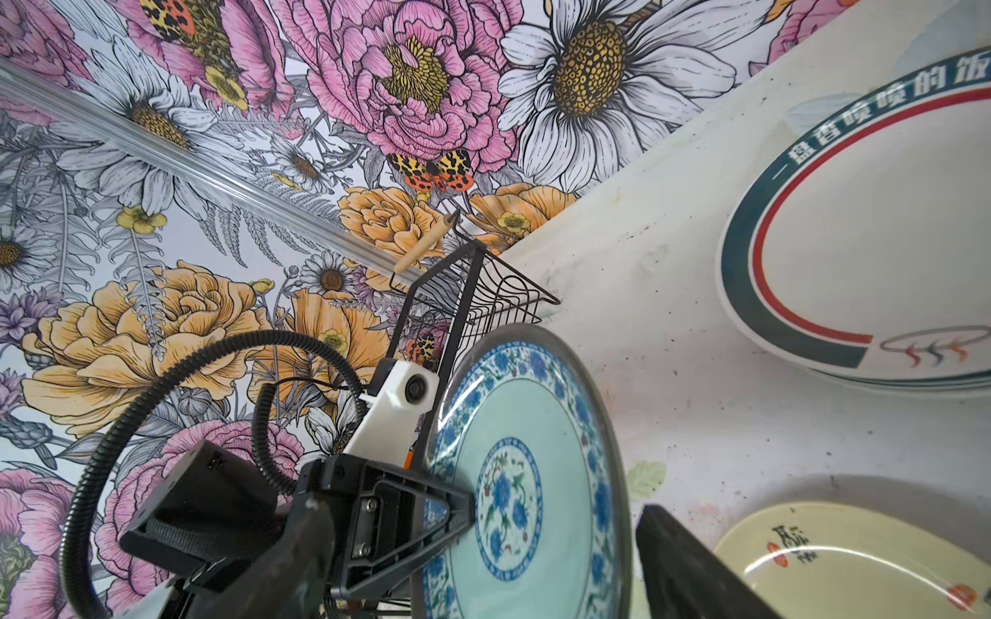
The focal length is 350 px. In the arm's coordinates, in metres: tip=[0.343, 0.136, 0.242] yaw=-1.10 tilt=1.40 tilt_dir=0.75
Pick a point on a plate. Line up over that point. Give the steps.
Plate: at (831, 559)
Spot straight below the gripper: (581, 547)
Error right in the image ≈ 0.010 m
Error up in the image ≈ 0.016 m (as if seen from straight overhead; perspective puts the point's pixel below the landing spot)
Image right, in the arm's axes = (cos(yaw), sin(yaw)) = (cos(-1.10), sin(-1.10)) = (0.454, -0.891)
Image up, in the arm's axes = (-sin(yaw), cos(yaw)) = (0.891, 0.454)
Move = error right × image right + error up × image up = 0.010 × (0.454, -0.891) + 0.016 × (0.891, 0.454) = (0.019, -0.002) m
Goal = tip + move = (0.343, 0.136) + (0.019, -0.002) = (0.362, 0.134) m
Distance to move = √(0.019² + (-0.002)²) = 0.019 m
Lined up before moving (within 0.02 m)? 0.019 < 0.02, so yes
